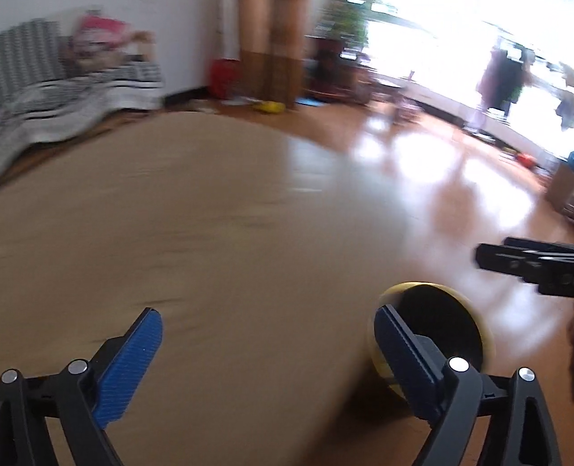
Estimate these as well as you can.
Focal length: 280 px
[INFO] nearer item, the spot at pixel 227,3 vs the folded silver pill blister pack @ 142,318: Not found.
